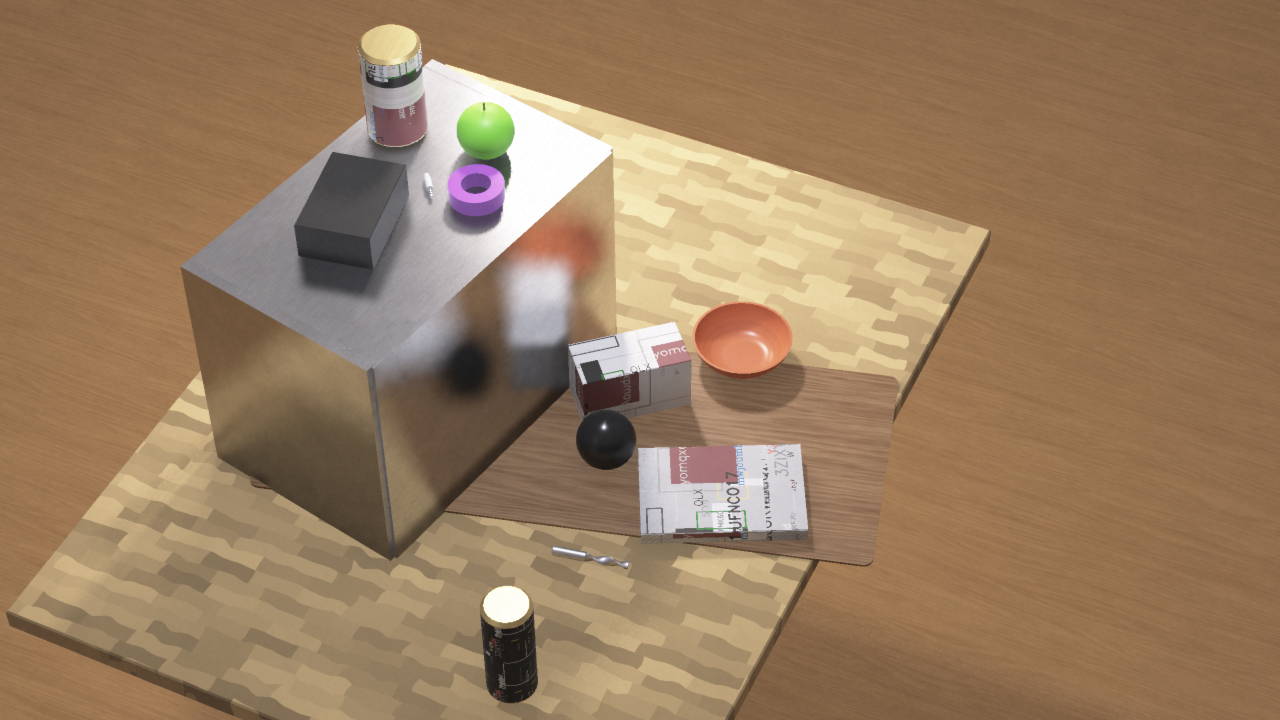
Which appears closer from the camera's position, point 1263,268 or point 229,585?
point 229,585

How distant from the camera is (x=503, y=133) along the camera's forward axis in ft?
8.78

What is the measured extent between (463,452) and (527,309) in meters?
0.17

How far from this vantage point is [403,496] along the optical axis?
266.8cm

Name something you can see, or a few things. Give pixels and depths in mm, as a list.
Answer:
- can (509, 644): 2509 mm

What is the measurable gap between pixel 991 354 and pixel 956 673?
24.83 inches

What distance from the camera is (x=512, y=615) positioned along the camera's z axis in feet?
8.19

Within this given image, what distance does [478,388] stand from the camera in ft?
8.86

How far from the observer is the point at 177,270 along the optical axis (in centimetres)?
415.0

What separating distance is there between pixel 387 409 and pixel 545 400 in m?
0.32

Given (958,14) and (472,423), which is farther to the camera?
(958,14)

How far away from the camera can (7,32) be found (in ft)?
15.01

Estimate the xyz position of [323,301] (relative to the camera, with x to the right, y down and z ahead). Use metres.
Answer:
(-0.321, -0.059, 2.566)

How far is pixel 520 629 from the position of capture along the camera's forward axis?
249.8 cm

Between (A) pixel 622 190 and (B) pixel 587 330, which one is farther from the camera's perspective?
(A) pixel 622 190

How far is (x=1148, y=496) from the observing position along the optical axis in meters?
3.80

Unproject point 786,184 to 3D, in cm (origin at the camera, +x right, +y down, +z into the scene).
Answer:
(18.1, -21.6, 311.9)

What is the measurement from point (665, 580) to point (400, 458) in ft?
1.03
